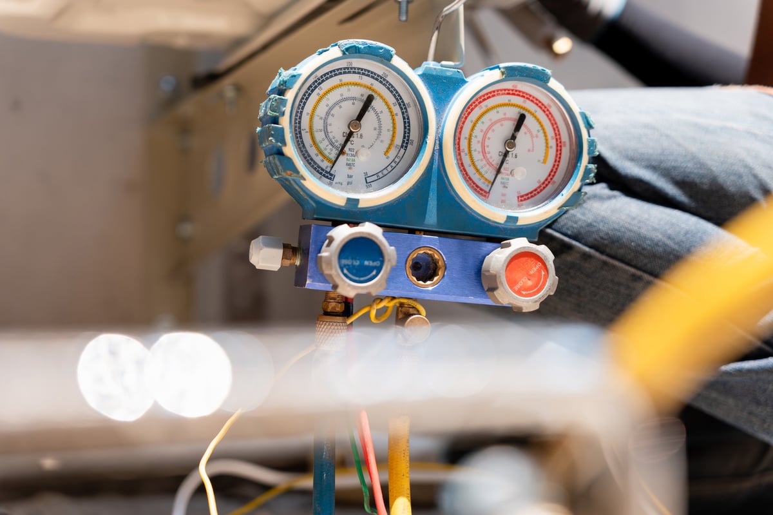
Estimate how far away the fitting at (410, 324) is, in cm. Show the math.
Endpoints: (411, 304), (411, 345)
Physical span ≈ 2.3 cm
Span in the image = 345 − 304 = 41 px
Focal length ≈ 1180 px
Depth = focal length × physical span / span in the image = 1180 × 2.3 / 41 = 66.2 cm
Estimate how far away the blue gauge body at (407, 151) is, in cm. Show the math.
Endpoints: (258, 117), (596, 153)
Physical span ≈ 18.9 cm
Span in the image = √((596 − 258)² + (153 − 117)²) = 340 px
Depth = focal length × physical span / span in the image = 1180 × 18.9 / 340 = 65.6 cm
